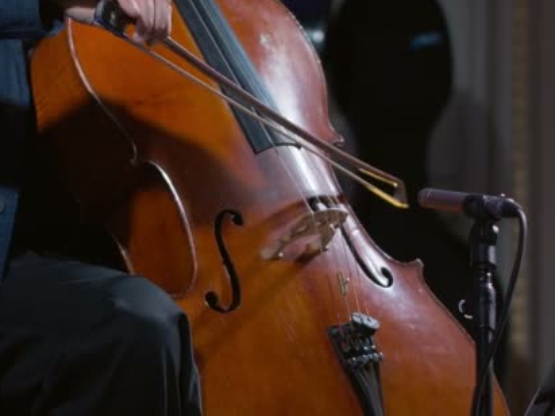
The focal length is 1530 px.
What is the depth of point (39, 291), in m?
1.642
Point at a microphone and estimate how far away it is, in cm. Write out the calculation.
Pixel: (469, 204)
Endpoints: (419, 197), (520, 210)
Size in pixels = √((520 - 419)² + (210 - 197)²) = 102 px
Real size ≈ 11.1 cm
Distance = focal length × real size / size in pixels = 1530 × 11.1 / 102 = 166.5 cm
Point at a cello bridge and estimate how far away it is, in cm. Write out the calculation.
Pixel: (307, 235)
Endpoints: (266, 258), (345, 211)
Size in pixels = √((345 - 266)² + (258 - 211)²) = 92 px
Real size ≈ 10.4 cm
Distance = focal length × real size / size in pixels = 1530 × 10.4 / 92 = 173.0 cm
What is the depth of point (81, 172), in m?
1.810
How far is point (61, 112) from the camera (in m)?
1.799
